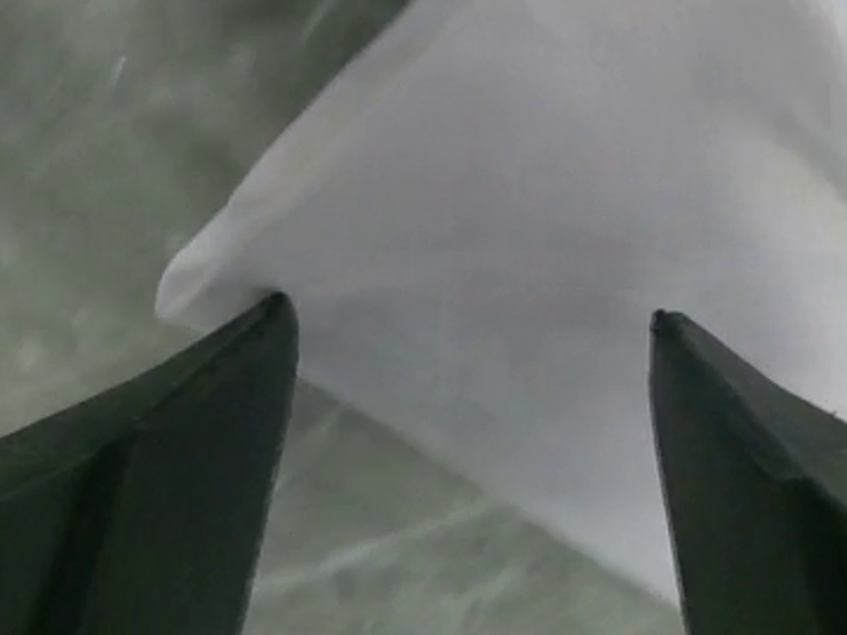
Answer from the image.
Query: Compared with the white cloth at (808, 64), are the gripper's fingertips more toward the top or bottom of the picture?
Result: The gripper's fingertips are closer to the bottom edge than the white cloth at (808, 64).
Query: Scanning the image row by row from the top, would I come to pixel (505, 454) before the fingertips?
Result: No.
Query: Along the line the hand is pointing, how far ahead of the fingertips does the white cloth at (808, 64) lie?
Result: About 1.1in.
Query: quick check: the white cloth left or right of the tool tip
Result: Right for the white cloth.
